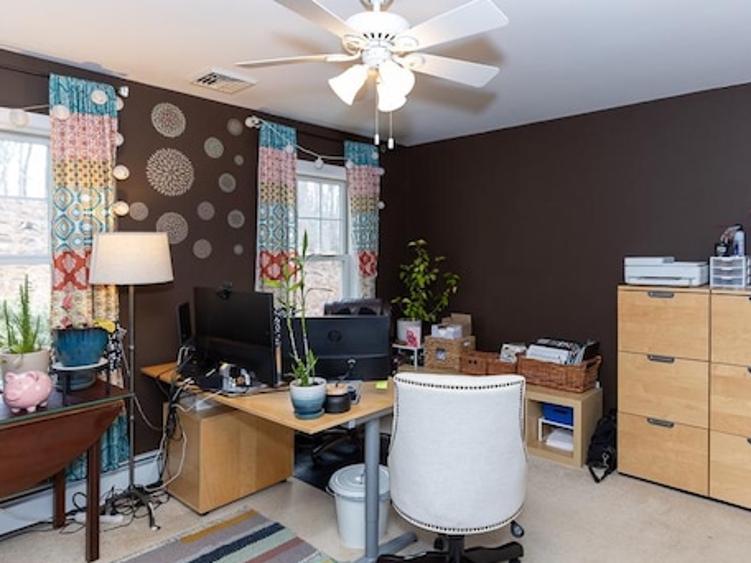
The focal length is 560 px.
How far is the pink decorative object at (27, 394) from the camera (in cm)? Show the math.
Opposite edges: (2, 389), (52, 389)
Actual size ≈ 20.4 cm
Apparent size = 52 - 2 = 50 px
Distance from the camera = focal length * actual size / apparent size = 560 * 20.4 / 50 = 228.5 cm
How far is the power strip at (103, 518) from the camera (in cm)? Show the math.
Opposite edges: (72, 517), (125, 520)
Actual size ≈ 27.6 cm
Apparent size = sqrt((125 - 72)^2 + (520 - 517)^2) = 53 px
Distance from the camera = focal length * actual size / apparent size = 560 * 27.6 / 53 = 291.6 cm
